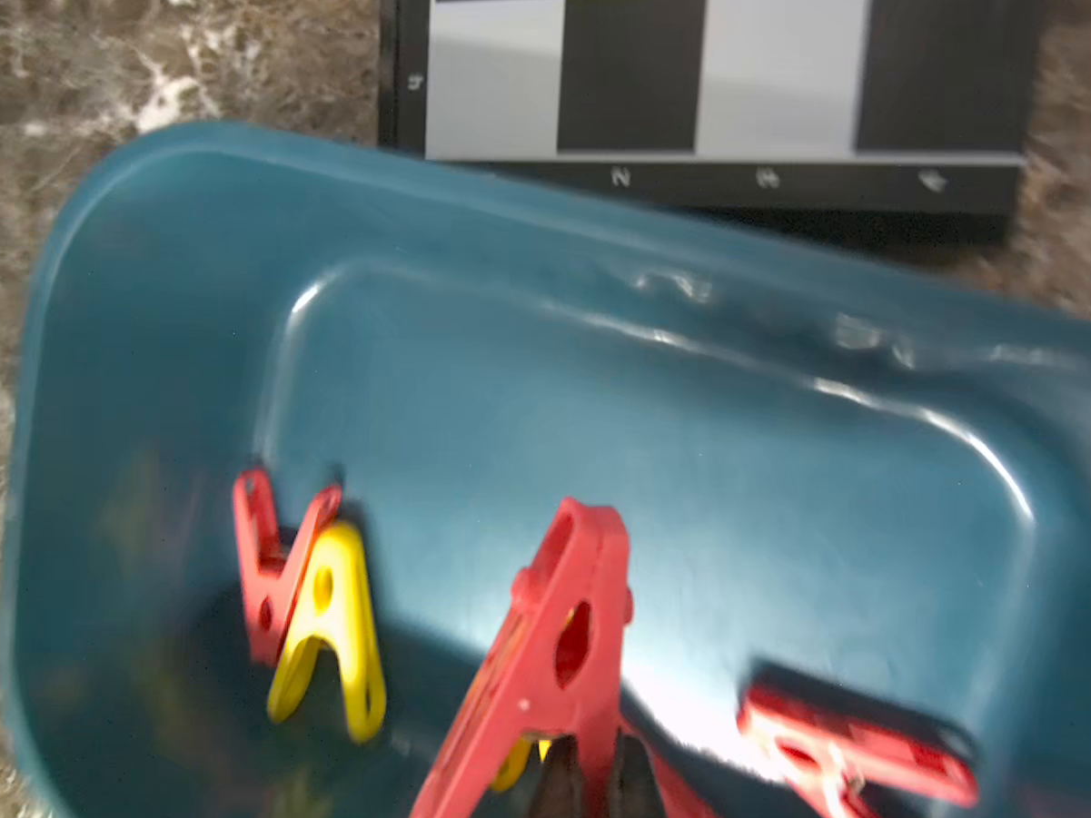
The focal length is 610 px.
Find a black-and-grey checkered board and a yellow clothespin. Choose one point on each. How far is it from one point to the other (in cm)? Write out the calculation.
Black-and-grey checkered board: pixel (683, 29), depth ≈ 13.1 cm
Yellow clothespin: pixel (332, 608), depth ≈ 18.1 cm
Gap in the image plane ≈ 16.2 cm
Depth gap = 18.1 - 13.1 = 5.0 cm
Total distance = sqrt(gap in the image plane^2 + depth gap^2) = sqrt(16.2^2 + 5.0^2) = 17.0 cm
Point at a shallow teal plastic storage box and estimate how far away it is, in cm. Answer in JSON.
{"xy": [950, 506], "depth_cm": 15.1}
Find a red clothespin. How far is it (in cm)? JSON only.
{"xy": [828, 752], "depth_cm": 15.2}
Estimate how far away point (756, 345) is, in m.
0.155
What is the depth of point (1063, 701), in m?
0.140
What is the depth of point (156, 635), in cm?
17.8
